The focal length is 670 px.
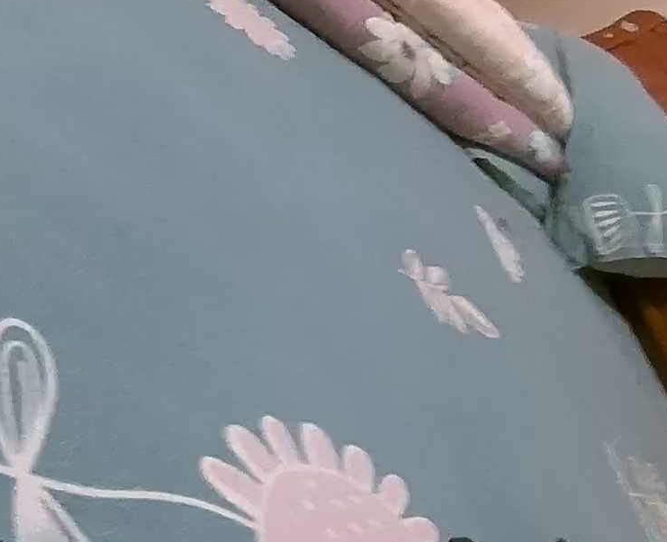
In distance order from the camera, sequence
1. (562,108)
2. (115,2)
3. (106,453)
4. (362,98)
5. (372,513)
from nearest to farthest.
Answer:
(106,453) → (372,513) → (115,2) → (362,98) → (562,108)

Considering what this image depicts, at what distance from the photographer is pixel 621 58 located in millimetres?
1630

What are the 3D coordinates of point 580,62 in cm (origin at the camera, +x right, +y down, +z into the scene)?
(50.9, -43.5, 126.1)

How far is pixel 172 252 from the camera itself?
0.323 m

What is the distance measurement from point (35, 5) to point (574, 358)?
658 millimetres

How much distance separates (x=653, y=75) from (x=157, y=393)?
1.655 meters

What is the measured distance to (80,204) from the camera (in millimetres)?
296

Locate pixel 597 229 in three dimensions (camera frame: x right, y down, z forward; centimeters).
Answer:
(45.1, -8.4, 108.5)

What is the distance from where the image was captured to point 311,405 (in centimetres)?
32.4

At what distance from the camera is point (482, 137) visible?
1.089 metres

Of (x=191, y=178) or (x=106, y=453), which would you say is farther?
(x=191, y=178)

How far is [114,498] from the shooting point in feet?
0.671

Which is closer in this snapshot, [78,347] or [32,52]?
[78,347]

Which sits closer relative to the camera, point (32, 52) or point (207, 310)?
point (207, 310)

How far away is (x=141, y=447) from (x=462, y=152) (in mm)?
906

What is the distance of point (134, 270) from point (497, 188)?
87.1 centimetres

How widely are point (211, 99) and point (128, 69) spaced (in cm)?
7.6

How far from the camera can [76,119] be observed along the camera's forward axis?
0.343 m

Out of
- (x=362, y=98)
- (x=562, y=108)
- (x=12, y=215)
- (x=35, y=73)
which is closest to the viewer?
(x=12, y=215)

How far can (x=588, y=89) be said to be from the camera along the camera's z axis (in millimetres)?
1202

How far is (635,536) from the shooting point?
1.855 feet

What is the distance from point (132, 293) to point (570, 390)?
52.1 centimetres

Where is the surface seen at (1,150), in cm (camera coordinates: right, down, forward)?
(-15.0, -6.1, 28.1)
